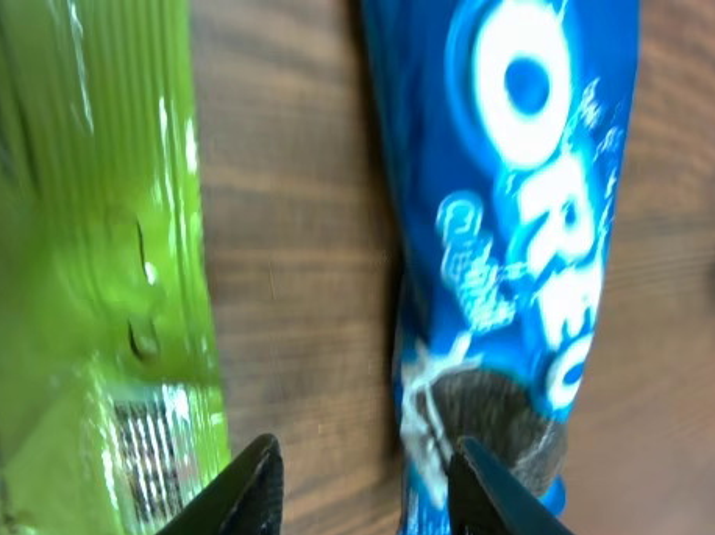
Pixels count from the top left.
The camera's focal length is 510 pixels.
1. left/right + up/down from the gripper's centerline to the packet seen at (505, 72)
A rough figure will do. Say it as you would aloud.
Right by three centimetres, up by seven centimetres
2. what's the forward distance to the packet seen at (505, 72) from the fingertips along the tool axis
A rough figure will do. Say it as you would aloud.
Four centimetres
